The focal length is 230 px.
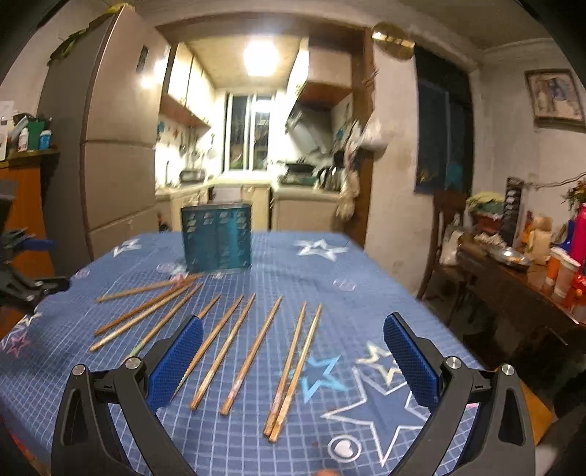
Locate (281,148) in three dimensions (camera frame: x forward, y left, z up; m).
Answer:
(3.225, 0.163, 1.554)

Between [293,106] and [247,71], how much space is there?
1.092 m

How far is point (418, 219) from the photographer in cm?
147.0

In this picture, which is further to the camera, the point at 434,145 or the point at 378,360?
the point at 434,145

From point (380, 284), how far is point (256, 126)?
3.475 meters

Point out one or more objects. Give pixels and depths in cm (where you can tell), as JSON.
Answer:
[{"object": "lit ceiling lamp", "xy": [261, 57], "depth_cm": 185.7}, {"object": "cluttered sideboard", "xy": [520, 278]}, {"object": "refrigerator", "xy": [117, 147], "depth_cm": 68.2}]

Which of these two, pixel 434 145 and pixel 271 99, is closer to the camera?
pixel 434 145

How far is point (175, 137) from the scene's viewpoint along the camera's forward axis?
2459 mm

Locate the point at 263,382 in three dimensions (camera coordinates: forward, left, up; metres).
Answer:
(0.207, 0.030, -0.140)

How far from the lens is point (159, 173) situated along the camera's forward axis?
2164 millimetres

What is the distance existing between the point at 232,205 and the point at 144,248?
1.178 ft

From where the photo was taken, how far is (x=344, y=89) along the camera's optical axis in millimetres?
1423

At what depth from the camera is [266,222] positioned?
3071mm

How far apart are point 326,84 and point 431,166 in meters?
1.018

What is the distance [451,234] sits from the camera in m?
1.375

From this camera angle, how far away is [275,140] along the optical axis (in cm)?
323.0

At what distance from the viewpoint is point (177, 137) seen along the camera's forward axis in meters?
2.515

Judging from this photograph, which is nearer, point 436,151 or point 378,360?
point 378,360
